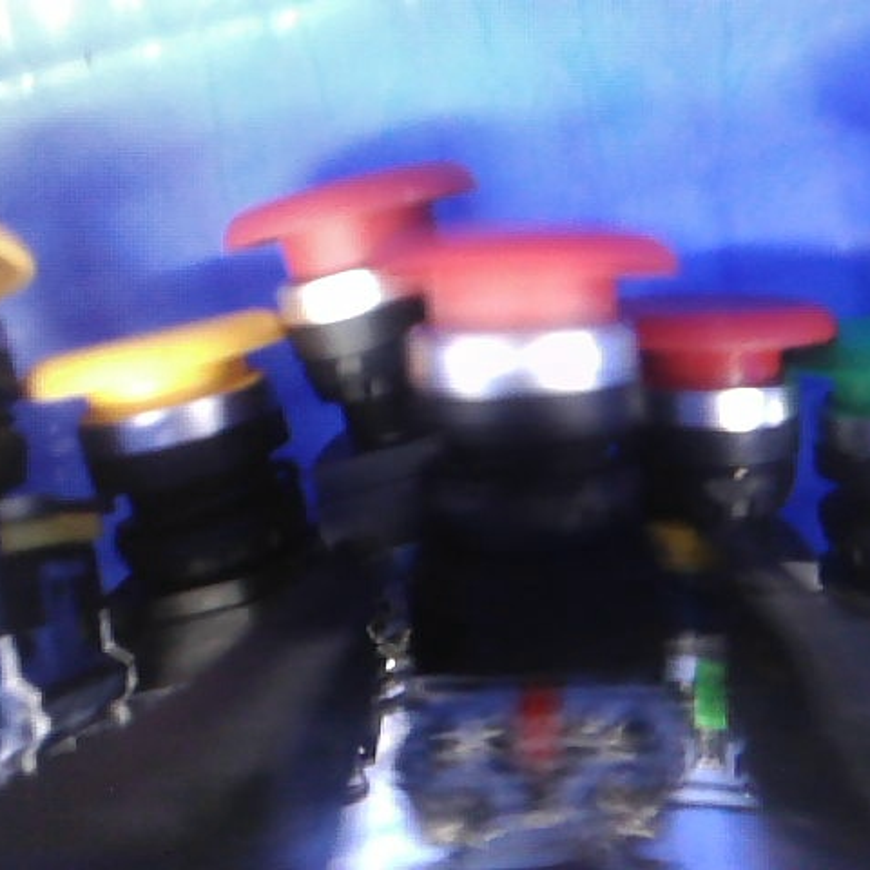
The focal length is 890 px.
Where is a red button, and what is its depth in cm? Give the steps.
Position in the image: (330, 227)
Edge pixels: (341, 181), (362, 266)
Size in pixels = √((362 - 341)² + (266 - 181)²) = 88 px
True size ≈ 1.2 cm
Depth = focal length × true size / size in pixels = 890 × 1.2 / 88 = 12.1 cm
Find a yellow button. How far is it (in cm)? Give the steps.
Position in the image: (182, 363)
Edge pixels: (148, 334), (166, 404)
Size in pixels = √((166 - 148)² + (404 - 334)²) = 72 px
True size ≈ 1.0 cm
Depth = focal length × true size / size in pixels = 890 × 1.0 / 72 = 12.4 cm
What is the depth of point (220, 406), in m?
0.129
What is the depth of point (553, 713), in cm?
10.8
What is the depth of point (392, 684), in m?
0.108
